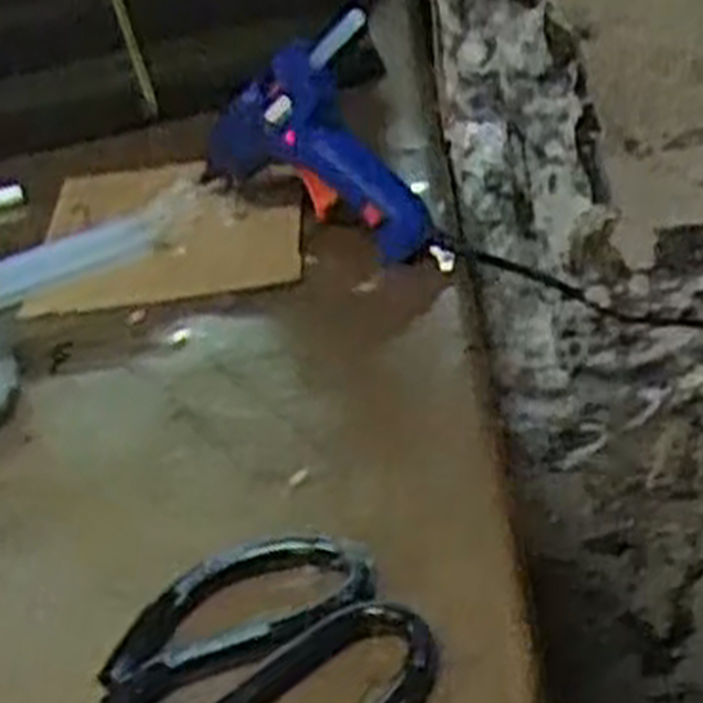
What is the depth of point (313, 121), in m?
0.590
